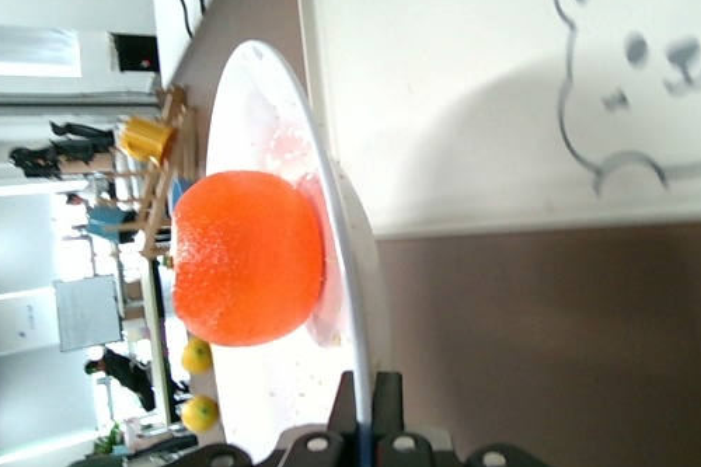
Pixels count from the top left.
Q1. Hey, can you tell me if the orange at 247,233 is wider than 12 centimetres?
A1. no

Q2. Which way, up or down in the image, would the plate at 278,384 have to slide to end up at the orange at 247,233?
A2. up

